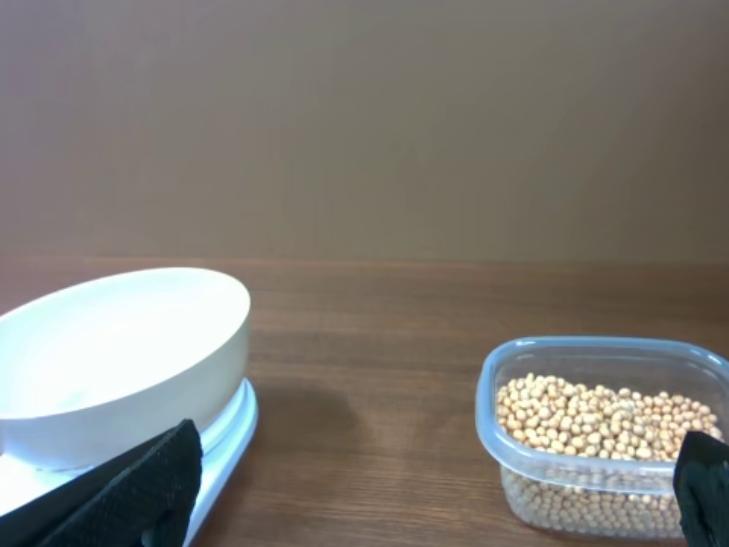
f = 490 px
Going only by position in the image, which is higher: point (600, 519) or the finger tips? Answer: the finger tips
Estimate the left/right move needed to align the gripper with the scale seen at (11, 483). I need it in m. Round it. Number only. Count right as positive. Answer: -0.26
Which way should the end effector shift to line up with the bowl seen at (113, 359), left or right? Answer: left
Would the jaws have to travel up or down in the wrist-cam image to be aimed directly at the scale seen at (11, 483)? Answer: down
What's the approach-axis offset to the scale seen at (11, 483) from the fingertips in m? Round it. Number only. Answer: 0.15
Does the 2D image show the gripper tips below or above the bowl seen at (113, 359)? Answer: below
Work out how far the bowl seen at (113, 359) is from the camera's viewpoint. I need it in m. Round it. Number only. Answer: 0.36
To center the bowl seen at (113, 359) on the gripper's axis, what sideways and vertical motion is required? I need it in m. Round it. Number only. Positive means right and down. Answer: (-0.24, 0.14)
